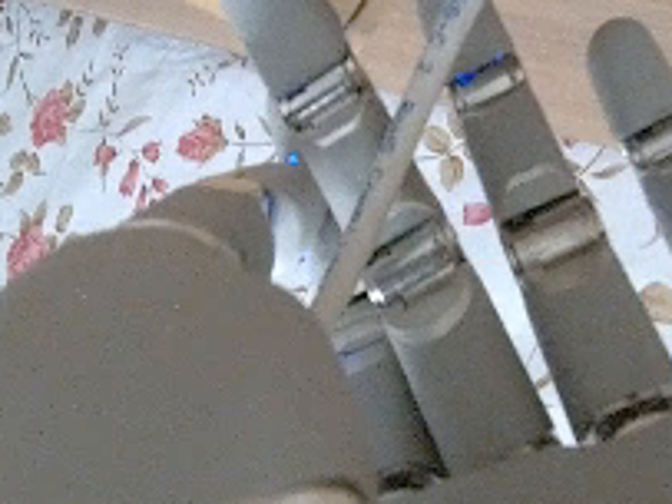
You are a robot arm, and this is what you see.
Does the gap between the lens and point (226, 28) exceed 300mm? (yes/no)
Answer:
yes
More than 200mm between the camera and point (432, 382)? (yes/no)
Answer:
no
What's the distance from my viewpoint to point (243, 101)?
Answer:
In camera coordinates, point (243, 101) has a depth of 515mm.
